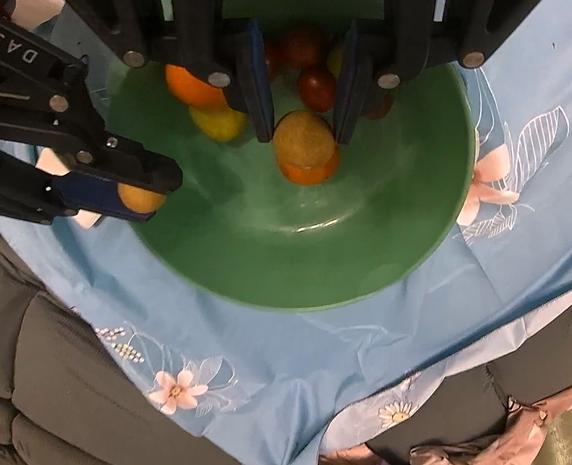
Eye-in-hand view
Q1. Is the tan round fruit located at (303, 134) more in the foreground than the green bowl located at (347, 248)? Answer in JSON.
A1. {"result": true}

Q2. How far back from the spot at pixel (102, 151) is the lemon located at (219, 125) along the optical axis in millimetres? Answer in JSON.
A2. {"result_mm": 75}

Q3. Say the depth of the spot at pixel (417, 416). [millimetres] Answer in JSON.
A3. {"result_mm": 385}

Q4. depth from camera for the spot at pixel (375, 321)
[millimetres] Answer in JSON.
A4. {"result_mm": 338}

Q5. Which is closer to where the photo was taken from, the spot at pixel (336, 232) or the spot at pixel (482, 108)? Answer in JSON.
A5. {"result": "spot at pixel (482, 108)"}

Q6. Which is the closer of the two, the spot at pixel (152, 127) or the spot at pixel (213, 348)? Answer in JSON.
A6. {"result": "spot at pixel (152, 127)"}

